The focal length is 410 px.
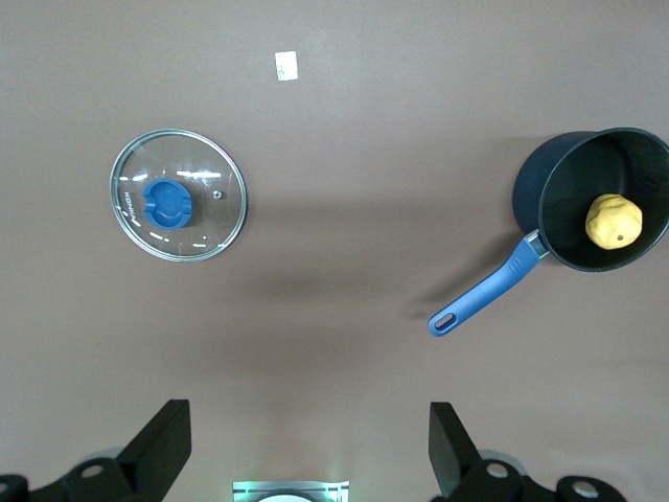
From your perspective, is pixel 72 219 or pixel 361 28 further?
pixel 72 219

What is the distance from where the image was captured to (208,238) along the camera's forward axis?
0.54m

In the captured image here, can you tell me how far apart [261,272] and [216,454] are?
32.6 cm

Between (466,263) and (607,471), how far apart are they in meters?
0.48

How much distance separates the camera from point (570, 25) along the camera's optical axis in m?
0.48

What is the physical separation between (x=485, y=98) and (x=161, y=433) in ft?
1.68

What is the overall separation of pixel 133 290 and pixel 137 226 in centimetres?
9.3

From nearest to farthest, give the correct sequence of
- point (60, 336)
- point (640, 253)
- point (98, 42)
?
point (98, 42) → point (640, 253) → point (60, 336)

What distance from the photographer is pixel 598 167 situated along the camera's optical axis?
533 mm

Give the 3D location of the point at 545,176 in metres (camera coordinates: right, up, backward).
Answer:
(0.239, 0.091, -0.463)

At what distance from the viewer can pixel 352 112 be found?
50.0 centimetres

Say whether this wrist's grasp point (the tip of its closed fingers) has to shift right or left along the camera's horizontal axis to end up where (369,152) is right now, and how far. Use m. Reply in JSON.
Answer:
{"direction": "right", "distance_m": 0.051}

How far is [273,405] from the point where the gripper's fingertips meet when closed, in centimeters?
50.1

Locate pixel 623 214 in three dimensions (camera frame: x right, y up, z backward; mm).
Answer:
(348, 50, -489)

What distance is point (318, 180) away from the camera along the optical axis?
524mm

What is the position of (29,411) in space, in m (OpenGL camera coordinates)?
(-0.467, -0.237, -0.610)

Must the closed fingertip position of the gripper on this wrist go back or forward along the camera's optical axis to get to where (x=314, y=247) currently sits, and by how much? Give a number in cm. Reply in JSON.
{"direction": "forward", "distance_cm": 38.7}

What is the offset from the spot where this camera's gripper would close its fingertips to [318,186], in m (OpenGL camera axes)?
(-0.015, 0.152, -0.362)

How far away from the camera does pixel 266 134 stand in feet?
1.65

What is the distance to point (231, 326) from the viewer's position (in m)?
0.58

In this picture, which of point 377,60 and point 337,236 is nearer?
point 377,60

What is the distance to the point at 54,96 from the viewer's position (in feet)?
1.57

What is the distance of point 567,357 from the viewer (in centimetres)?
62.4

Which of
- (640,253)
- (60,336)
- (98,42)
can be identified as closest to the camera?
(98,42)

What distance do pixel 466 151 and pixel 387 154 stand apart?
0.339 ft

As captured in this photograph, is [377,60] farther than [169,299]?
No

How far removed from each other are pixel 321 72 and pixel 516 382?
0.54 m
